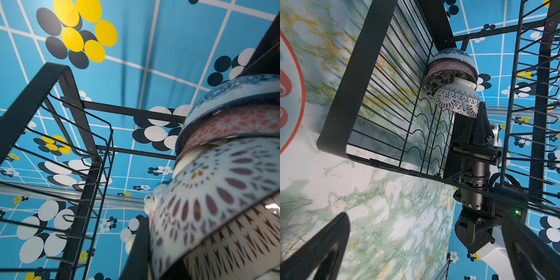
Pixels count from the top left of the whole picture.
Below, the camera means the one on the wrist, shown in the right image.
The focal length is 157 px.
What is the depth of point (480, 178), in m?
0.301
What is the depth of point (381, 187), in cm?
29.8
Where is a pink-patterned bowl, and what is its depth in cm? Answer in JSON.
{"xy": [450, 67], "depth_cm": 30.9}
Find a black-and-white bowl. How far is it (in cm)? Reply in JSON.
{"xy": [458, 101], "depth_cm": 30.4}
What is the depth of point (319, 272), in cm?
7.8
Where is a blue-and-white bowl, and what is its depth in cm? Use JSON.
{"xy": [453, 54], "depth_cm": 31.9}
